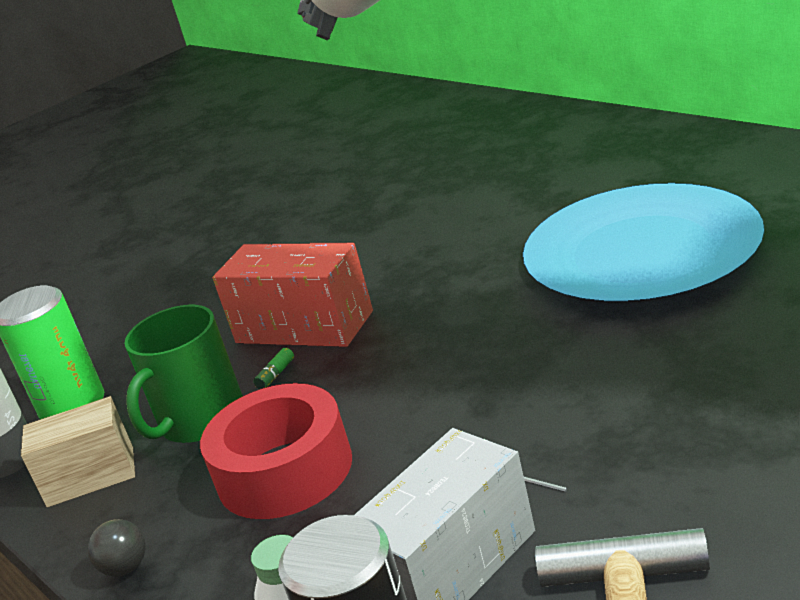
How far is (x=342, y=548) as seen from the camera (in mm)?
645

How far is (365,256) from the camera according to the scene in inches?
48.45

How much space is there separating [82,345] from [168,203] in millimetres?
467

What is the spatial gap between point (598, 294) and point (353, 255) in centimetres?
23.8

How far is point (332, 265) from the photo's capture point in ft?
3.455

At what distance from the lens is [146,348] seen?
1014 mm

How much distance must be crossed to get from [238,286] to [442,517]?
435 millimetres

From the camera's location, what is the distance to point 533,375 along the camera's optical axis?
96.4 cm

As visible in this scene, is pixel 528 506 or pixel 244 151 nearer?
pixel 528 506

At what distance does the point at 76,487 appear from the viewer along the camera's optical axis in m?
0.958

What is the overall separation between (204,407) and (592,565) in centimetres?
39.7

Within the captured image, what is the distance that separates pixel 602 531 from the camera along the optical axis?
30.84 inches

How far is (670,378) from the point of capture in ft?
3.008

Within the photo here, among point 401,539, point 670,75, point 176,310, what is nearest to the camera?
point 401,539

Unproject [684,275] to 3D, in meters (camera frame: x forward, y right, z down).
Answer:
(1.031, 0.262, -0.023)

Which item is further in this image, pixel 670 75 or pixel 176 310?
pixel 670 75

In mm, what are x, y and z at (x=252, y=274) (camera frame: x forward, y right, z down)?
(1075, -142, -25)

